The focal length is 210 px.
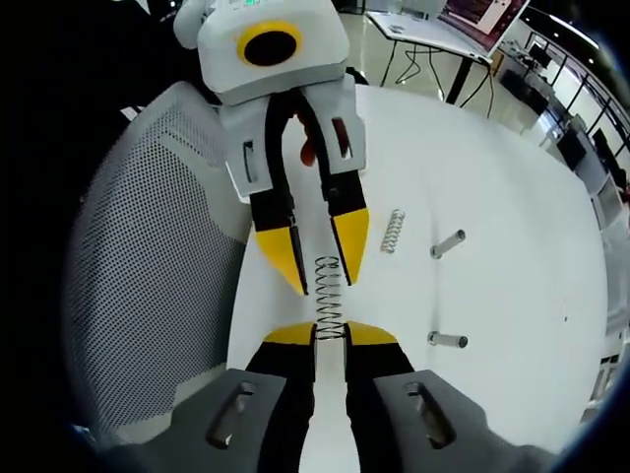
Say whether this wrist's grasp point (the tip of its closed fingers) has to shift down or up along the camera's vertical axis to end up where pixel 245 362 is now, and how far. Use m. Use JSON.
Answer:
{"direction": "down", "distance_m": 0.073}

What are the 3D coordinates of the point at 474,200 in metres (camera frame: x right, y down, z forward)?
(0.227, -0.049, 0.251)

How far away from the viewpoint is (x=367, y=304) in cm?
20.1

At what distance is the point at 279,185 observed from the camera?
115mm

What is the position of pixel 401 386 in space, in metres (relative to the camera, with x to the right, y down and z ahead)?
(0.024, 0.048, 0.049)

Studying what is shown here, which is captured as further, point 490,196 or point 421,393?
point 490,196

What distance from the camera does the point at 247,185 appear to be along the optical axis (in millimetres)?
112

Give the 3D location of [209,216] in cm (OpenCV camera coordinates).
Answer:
(-12.7, -1.9, 20.7)

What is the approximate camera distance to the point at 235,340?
0.187 meters

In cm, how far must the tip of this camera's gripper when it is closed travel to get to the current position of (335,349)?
7.9

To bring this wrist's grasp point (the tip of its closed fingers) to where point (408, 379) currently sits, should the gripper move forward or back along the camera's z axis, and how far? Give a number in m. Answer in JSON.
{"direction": "back", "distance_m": 0.074}

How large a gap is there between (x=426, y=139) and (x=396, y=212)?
170 mm

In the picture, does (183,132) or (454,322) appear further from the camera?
(454,322)

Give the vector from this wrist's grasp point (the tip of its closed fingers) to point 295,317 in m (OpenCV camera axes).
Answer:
(-0.032, 0.023, 0.072)

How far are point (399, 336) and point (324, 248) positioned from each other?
0.125 metres

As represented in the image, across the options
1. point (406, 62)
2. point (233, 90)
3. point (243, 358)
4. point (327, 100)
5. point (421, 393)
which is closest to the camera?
point (421, 393)

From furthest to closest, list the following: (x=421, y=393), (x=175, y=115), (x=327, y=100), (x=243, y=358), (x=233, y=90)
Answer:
(x=243, y=358) → (x=175, y=115) → (x=327, y=100) → (x=233, y=90) → (x=421, y=393)

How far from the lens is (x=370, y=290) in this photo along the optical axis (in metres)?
0.207

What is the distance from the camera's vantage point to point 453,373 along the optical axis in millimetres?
162

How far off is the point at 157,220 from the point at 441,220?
0.320 m

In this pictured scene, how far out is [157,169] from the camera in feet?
0.470

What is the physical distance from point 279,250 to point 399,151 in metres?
0.253

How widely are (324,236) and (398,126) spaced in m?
0.237

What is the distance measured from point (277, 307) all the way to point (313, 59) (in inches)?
8.21

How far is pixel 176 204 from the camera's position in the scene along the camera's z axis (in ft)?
0.554

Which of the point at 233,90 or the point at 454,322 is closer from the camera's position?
the point at 233,90

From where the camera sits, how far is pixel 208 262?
0.673 feet
